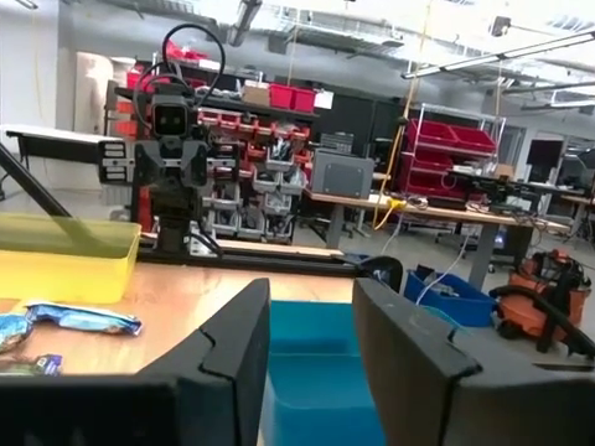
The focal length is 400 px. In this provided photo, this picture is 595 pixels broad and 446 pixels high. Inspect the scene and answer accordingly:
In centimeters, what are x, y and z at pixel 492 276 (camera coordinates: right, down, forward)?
(166.2, 46.1, 351.1)

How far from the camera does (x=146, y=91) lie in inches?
22.71

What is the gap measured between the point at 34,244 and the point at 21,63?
4.855m

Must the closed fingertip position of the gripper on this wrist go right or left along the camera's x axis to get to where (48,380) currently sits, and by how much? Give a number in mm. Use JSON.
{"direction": "left", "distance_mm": 26}

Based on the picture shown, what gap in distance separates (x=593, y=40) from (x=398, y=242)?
3388 mm

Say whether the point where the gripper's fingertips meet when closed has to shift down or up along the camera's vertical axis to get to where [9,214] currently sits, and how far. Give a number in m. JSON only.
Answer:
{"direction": "up", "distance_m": 0.032}

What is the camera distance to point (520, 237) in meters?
3.520

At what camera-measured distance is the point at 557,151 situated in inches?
166.63

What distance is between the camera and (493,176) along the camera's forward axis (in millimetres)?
3547

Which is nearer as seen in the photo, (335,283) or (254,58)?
(335,283)

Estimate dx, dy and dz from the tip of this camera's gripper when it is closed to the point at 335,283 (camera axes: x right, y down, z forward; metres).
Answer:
(0.066, 0.095, 0.654)

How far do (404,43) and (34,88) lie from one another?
440.0 centimetres

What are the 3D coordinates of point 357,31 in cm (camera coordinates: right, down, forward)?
(71.3, -230.1, 485.2)

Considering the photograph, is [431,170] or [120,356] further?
[431,170]

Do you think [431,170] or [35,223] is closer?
[35,223]

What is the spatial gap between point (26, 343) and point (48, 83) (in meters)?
5.041

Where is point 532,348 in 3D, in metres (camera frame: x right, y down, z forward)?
(1.443, 0.776, 2.533)

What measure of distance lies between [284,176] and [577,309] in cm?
200.5

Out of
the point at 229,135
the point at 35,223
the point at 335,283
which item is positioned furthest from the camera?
the point at 229,135

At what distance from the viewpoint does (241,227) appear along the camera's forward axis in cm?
246.1

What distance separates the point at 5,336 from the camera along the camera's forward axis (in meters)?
0.386

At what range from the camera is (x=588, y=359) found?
2505 mm

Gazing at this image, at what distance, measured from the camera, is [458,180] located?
3513mm

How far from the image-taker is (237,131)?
2.337 m

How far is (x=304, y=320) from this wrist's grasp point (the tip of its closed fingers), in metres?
0.383

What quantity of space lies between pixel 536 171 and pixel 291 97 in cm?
319.8

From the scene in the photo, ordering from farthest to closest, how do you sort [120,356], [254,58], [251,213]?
[254,58], [251,213], [120,356]
